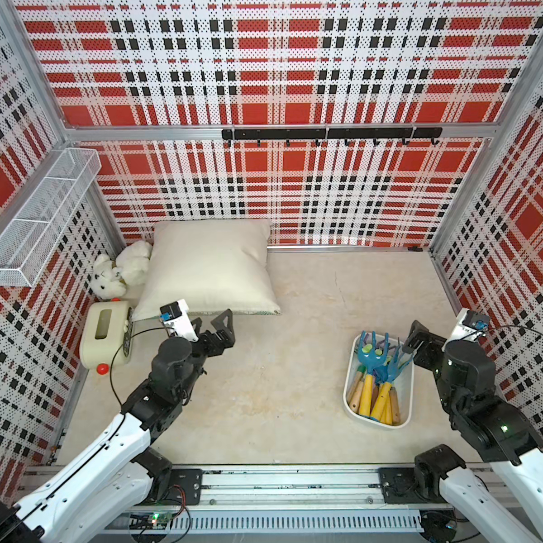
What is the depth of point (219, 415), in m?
0.866
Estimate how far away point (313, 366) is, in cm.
94.4
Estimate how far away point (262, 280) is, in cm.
99.9
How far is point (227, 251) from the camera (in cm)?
101.0
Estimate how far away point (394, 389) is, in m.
0.881
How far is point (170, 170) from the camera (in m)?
1.032
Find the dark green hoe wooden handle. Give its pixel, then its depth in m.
(396, 418), 0.828 m
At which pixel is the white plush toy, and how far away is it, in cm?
(111, 278), 105.0 cm
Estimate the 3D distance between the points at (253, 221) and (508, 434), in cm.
92.3
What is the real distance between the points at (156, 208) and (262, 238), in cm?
38.3
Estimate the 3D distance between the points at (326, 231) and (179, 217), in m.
0.546
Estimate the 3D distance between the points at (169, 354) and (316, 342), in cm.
54.3
